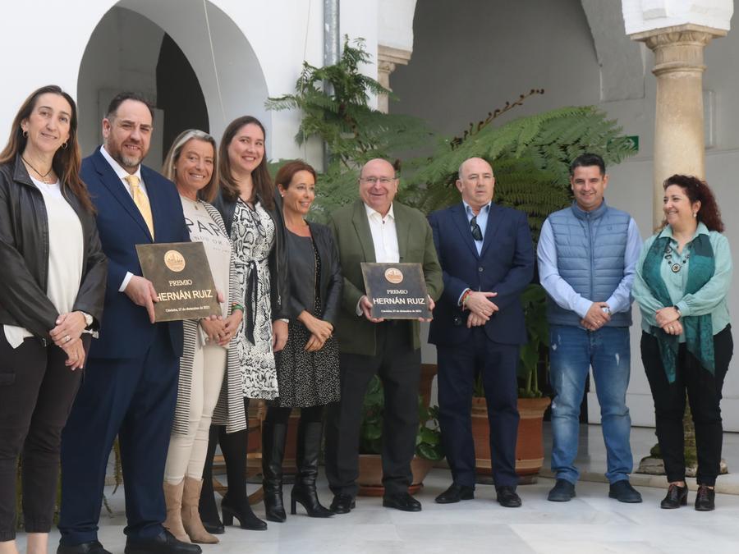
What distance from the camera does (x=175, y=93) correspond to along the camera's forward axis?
36.8 feet

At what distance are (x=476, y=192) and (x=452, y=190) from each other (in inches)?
36.3

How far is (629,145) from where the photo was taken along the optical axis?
21.2 ft

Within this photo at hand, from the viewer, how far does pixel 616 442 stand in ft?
19.9

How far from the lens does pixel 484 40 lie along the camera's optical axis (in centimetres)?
1078

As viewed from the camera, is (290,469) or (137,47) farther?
(137,47)

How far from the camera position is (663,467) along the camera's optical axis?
6.64 metres

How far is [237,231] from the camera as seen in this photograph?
4.86m

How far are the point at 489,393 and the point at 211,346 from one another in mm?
1919

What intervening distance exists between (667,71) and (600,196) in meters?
1.26

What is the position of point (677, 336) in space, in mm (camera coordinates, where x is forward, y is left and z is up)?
(5744, -1594, -310)

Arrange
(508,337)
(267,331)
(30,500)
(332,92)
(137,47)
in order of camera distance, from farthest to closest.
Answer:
1. (137,47)
2. (332,92)
3. (508,337)
4. (267,331)
5. (30,500)

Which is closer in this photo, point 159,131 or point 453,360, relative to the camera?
point 453,360

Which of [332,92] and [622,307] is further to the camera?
[332,92]

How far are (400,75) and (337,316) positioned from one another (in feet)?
20.4

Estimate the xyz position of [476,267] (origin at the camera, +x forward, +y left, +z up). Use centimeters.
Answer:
(594, -57, 5)

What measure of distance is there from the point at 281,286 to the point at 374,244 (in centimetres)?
77

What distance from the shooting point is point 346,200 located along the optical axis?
6417 mm

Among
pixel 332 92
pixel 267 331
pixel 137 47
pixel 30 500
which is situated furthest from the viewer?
pixel 137 47

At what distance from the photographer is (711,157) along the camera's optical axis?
31.1 feet

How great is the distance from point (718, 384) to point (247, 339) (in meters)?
2.51

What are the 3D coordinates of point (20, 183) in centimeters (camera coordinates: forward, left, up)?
(369, 117, 31)

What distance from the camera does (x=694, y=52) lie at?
22.4ft
